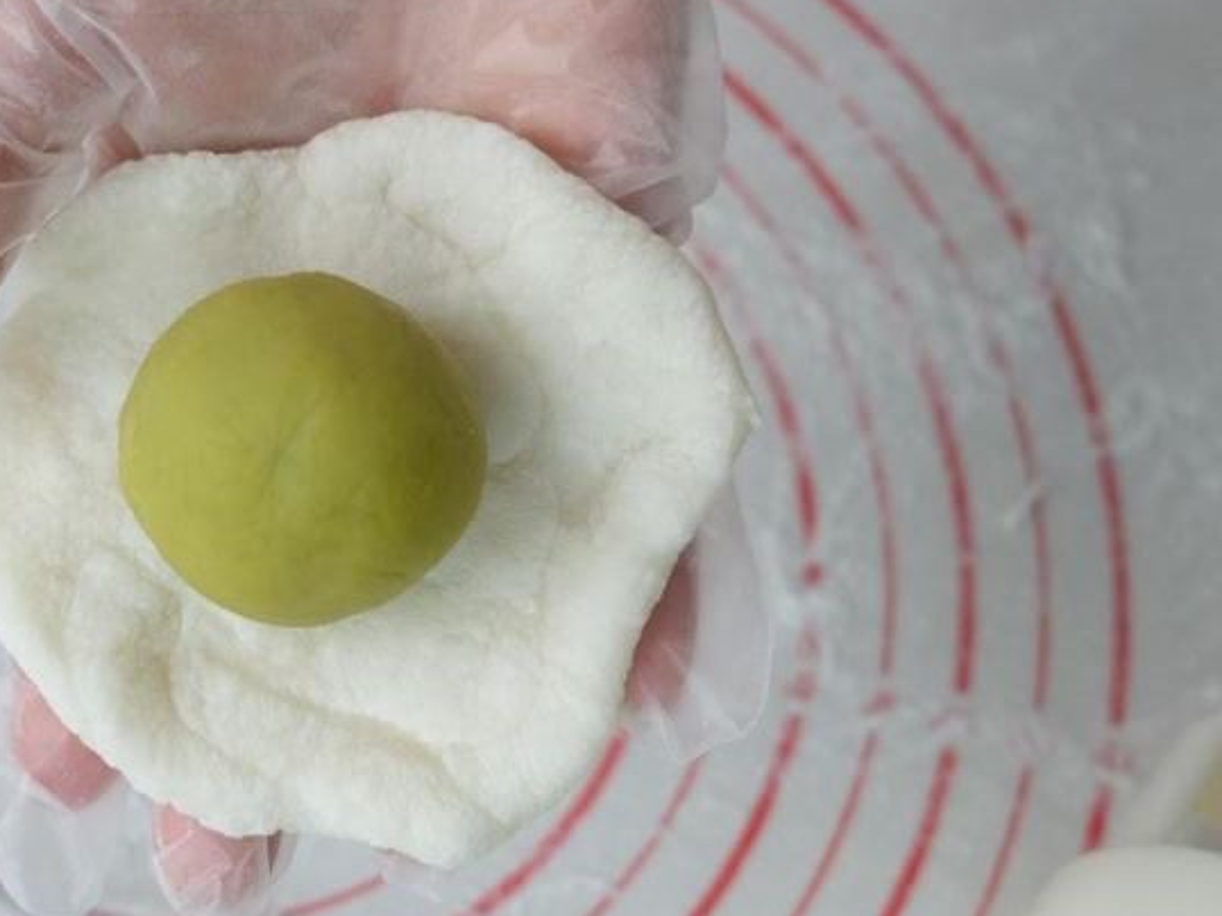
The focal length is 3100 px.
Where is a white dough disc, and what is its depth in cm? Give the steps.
Pixel: (479, 617)
Endpoints: (10, 645), (717, 318)
Span in pixels = √((717 − 10)² + (645 − 318)²) = 779 px
Physical span ≈ 10.1 cm
Distance = focal length × physical span ÷ span in pixels = 3100 × 10.1 ÷ 779 = 40.2 cm
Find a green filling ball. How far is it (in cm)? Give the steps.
Pixel: (302, 450)
Endpoints: (125, 404), (479, 495)
Span in pixels = √((479 − 125)² + (495 − 404)²) = 366 px
Physical span ≈ 4.4 cm
Distance = focal length × physical span ÷ span in pixels = 3100 × 4.4 ÷ 366 = 37.3 cm
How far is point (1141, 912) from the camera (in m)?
0.417
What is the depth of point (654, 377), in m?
0.391
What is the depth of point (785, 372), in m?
0.494
